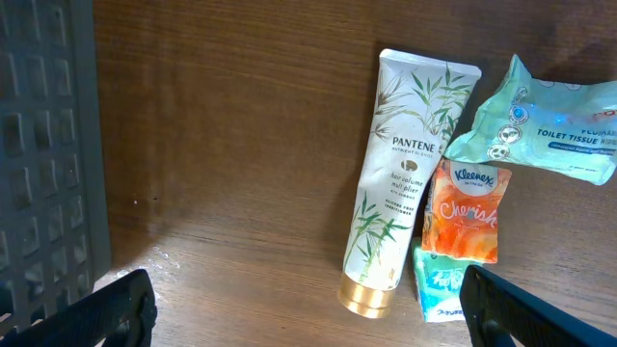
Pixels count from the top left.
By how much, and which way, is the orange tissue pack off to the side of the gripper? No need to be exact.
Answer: Right 122 millimeters.
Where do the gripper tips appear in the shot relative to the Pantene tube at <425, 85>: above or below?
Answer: Below.
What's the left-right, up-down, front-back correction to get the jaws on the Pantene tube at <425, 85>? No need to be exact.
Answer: Right 88 millimeters / up 29 millimeters / forward 169 millimeters.
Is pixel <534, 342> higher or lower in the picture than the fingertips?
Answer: Lower.
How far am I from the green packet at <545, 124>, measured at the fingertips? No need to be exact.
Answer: ~208 millimeters.
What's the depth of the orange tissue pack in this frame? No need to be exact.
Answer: ~238 millimeters.
